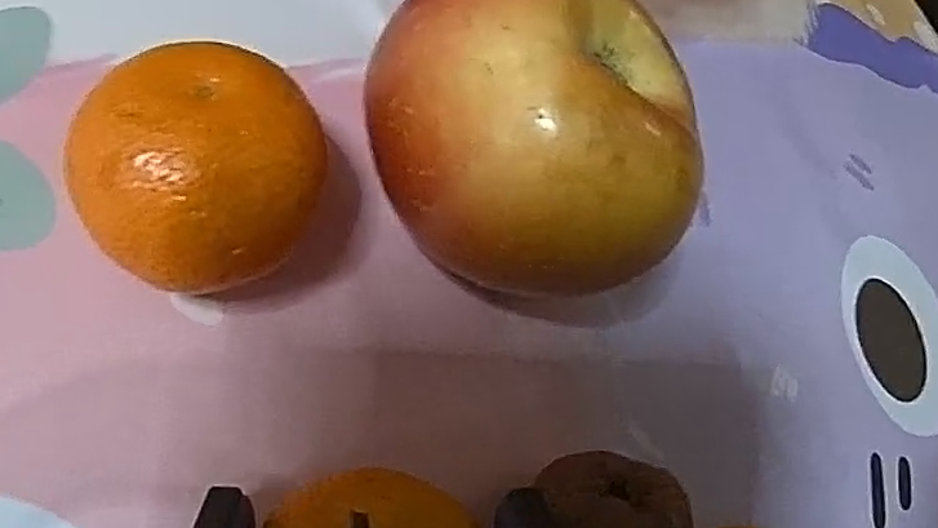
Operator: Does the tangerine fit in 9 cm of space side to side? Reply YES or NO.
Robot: YES
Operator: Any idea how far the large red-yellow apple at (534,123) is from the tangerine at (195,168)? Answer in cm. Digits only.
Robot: 5
